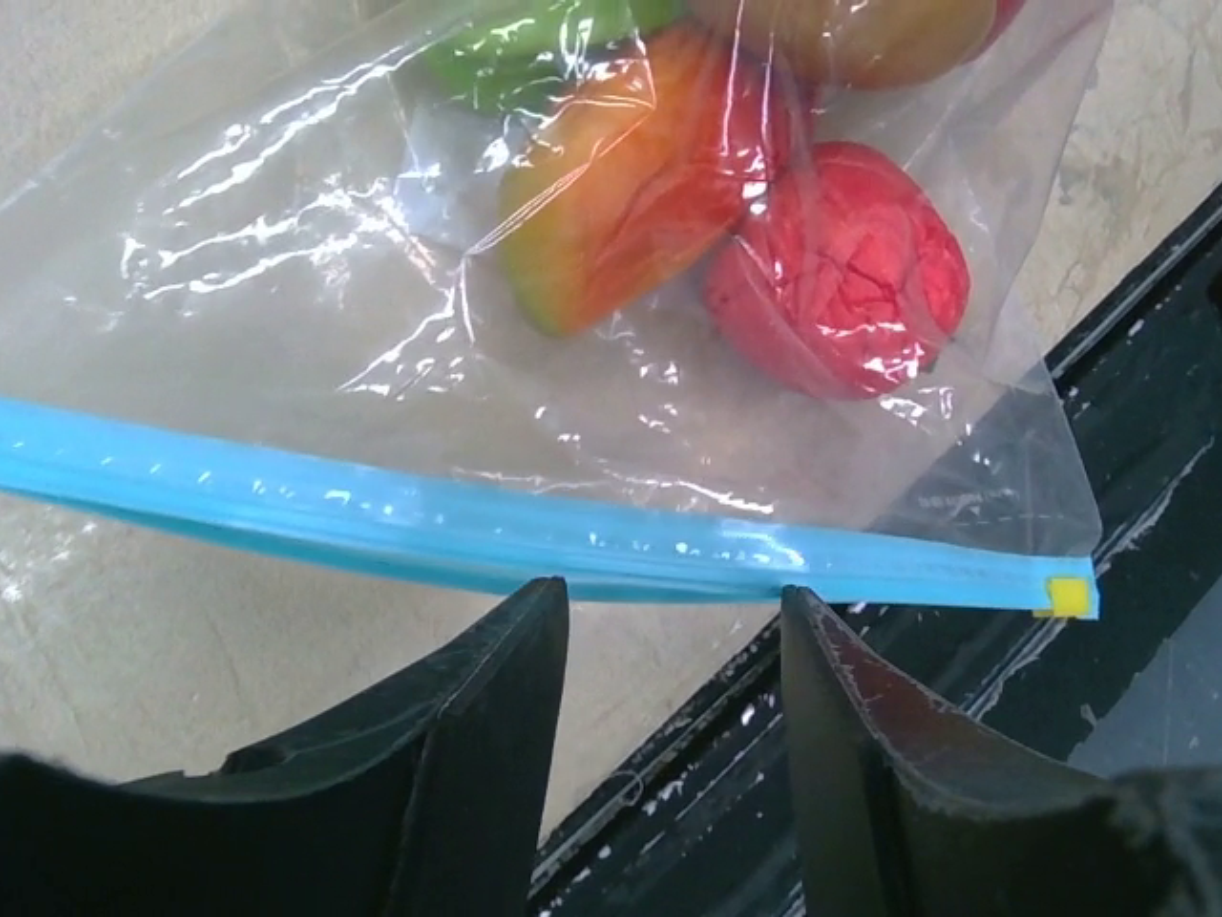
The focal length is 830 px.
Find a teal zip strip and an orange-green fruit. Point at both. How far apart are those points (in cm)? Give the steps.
Teal zip strip: at (350, 516), depth ≈ 13.1 cm
Orange-green fruit: at (644, 170), depth ≈ 19.1 cm
Offset in the image plane ≈ 8.7 cm
Depth offset = 19.1 - 13.1 = 6.0 cm
Straight-line distance = √(offset in the image plane² + depth offset²) = √(8.7² + 6.0²) = 10.6 cm
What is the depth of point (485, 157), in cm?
22.1
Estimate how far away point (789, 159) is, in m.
0.206
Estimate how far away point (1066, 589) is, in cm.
20.6
